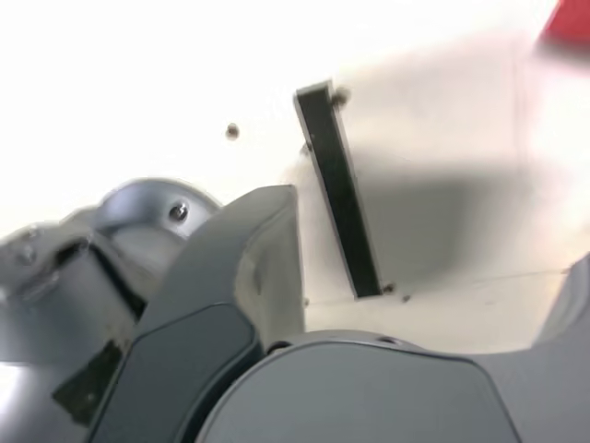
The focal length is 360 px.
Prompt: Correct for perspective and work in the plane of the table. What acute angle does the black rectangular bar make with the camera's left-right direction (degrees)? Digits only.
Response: 72

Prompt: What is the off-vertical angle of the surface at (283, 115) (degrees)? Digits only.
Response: 90

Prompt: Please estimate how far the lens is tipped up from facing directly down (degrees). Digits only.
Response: 31

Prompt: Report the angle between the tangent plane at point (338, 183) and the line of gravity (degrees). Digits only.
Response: 90

